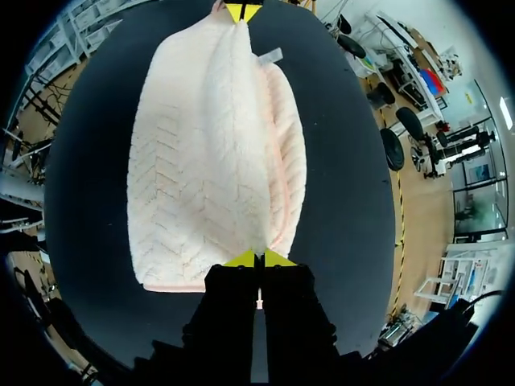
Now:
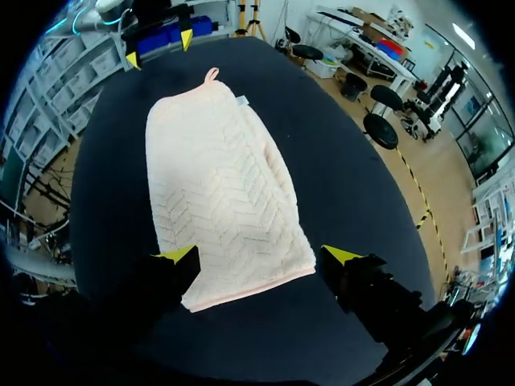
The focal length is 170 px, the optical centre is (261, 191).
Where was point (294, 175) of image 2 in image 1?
[309, 165]
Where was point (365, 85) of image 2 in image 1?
[393, 101]
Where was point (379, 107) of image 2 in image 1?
[398, 126]
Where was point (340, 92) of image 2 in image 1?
[366, 96]
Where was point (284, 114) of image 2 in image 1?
[318, 98]
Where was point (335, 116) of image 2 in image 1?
[366, 122]
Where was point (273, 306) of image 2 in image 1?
hidden
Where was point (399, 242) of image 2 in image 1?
[377, 270]
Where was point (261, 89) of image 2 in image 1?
[302, 62]
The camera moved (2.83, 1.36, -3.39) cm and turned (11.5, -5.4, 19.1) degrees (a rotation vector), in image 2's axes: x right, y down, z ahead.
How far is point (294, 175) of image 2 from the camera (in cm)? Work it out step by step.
Same point in image 1: (309, 165)
Lens distortion: small
Without the rotation = (309, 165) rotated by (-11.5, 5.4, -19.1) degrees = (320, 181)
Disparity in x = 320 - 294 = 26 px
Pixels from centre = 320 - 261 = 59 px
Depth = (focal length × move right - pixels from centre × move ahead) / disparity = (170 × 2.83 - 59 × (-3.39)) / 26 = (481.1 - (-200.01)) / 26 = 681.11 / 26 = 26.2 cm
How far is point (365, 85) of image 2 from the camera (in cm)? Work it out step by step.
Same point in image 1: (393, 101)
Lens distortion: too large to triangulate
Estimated depth ≈ 118.8 cm
